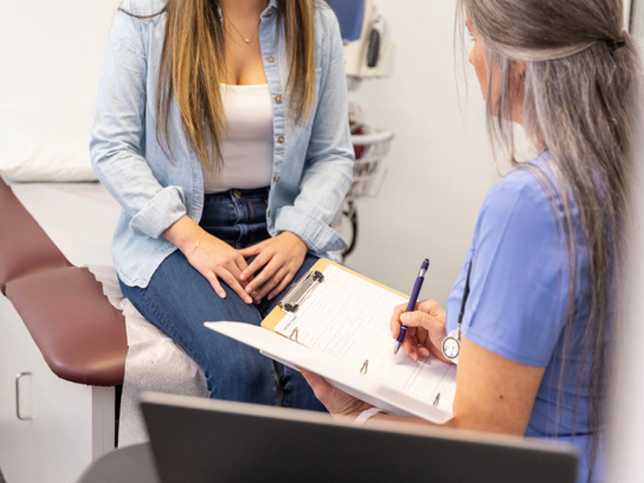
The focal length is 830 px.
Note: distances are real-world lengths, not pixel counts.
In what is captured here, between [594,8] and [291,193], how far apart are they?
788 millimetres

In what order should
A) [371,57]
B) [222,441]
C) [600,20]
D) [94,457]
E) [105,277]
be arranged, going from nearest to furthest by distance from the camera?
[222,441] < [600,20] < [94,457] < [105,277] < [371,57]

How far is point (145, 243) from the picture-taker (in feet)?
4.42

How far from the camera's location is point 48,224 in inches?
66.5

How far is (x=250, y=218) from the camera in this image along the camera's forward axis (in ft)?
4.62

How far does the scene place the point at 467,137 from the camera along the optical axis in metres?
2.34

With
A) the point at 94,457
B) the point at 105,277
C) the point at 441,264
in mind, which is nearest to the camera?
the point at 94,457

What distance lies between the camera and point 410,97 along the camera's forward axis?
8.25 ft

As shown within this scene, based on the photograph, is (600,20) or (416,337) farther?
(416,337)

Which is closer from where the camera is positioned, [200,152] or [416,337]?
[416,337]

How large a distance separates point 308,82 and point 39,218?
68 cm

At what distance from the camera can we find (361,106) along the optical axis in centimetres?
262

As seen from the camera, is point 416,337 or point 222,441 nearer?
point 222,441

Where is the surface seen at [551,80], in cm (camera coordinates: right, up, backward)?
(21, 15, -78)

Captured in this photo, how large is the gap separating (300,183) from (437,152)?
1.05 meters

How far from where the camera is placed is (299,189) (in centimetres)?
150

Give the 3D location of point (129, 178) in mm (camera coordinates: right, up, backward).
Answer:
(-308, 101, -1330)

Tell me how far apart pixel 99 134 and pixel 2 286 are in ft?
1.21

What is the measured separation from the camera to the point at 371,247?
271 centimetres

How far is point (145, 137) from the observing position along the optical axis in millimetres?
1401

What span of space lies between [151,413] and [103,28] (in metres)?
1.74

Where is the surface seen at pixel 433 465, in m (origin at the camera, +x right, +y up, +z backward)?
(0.07, -0.14, -0.51)

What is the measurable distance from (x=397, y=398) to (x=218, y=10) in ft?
2.78
